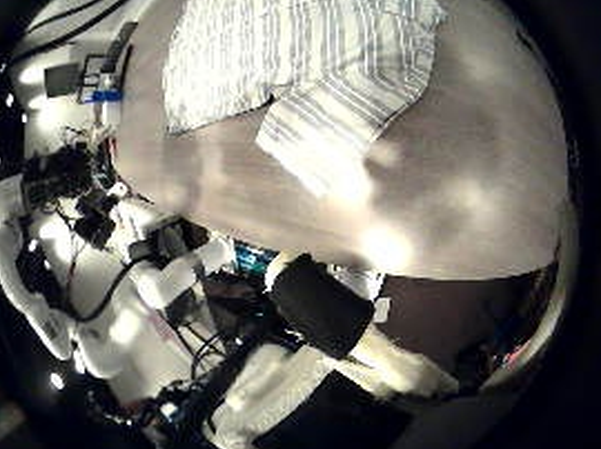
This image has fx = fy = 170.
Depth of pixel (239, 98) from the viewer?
251 millimeters or so.
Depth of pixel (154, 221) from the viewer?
1390 millimeters or so.
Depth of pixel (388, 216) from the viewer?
262 millimeters or so.
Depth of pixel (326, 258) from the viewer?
334 millimeters or so.
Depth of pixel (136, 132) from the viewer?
466 millimeters or so.
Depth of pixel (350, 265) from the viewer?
320 millimeters or so.
